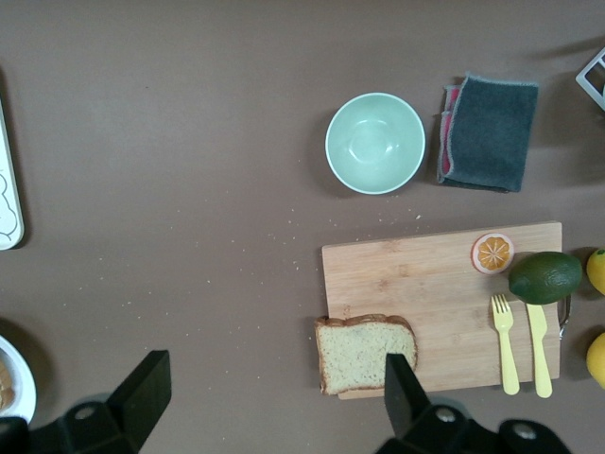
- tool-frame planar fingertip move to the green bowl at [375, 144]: Right: 0.106m and up: 0.132m.
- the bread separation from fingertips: 0.385m.
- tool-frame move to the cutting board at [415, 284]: Right: 0.170m, down: 0.059m and forward: 0.345m.
